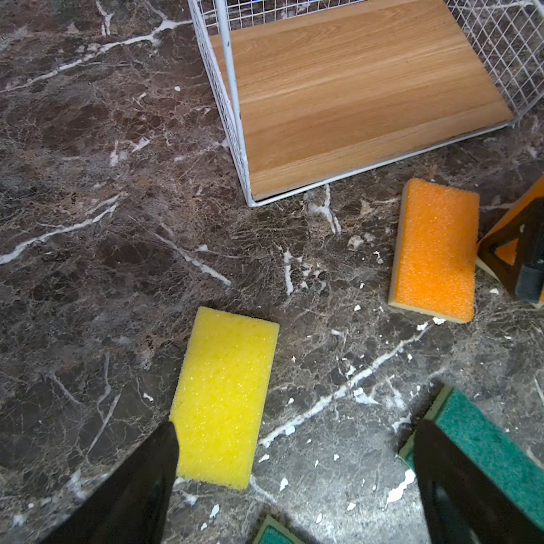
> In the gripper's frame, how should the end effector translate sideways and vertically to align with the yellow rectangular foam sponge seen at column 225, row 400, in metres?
The sideways and vertical offset from the gripper's axis to the yellow rectangular foam sponge seen at column 225, row 400 is 0.050 metres to the left and 0.107 metres down.
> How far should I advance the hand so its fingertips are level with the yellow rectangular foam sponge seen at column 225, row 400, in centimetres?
Measured along the approach axis, the fingertips are short of the yellow rectangular foam sponge seen at column 225, row 400 by 10.5 centimetres.
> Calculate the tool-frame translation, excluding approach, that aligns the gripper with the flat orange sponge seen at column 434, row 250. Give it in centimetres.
To center the flat orange sponge seen at column 434, row 250 on the tool axis, the gripper moves 13.1 centimetres to the right and 2.7 centimetres down.
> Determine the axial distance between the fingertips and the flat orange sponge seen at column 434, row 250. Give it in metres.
Along the tool axis, the flat orange sponge seen at column 434, row 250 sits beyond the tool tip by 0.189 metres.
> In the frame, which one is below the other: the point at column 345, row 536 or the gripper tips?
The point at column 345, row 536 appears below the gripper tips in the frame.
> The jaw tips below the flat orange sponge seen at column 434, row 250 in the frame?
Yes.
